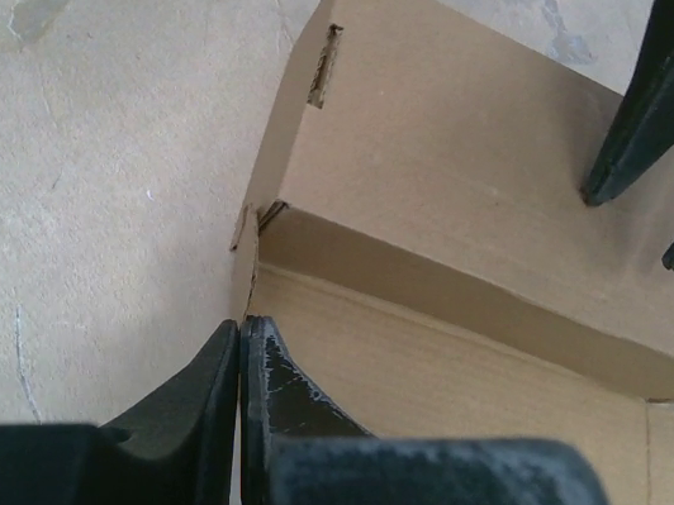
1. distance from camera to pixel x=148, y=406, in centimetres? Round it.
About 8cm
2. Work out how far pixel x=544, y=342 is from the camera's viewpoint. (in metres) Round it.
About 0.19m
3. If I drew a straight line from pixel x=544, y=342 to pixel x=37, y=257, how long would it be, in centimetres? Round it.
About 16cm
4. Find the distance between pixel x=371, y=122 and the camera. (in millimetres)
About 153mm
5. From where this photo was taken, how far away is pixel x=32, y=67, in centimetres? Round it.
About 17cm
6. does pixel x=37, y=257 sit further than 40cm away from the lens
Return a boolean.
False
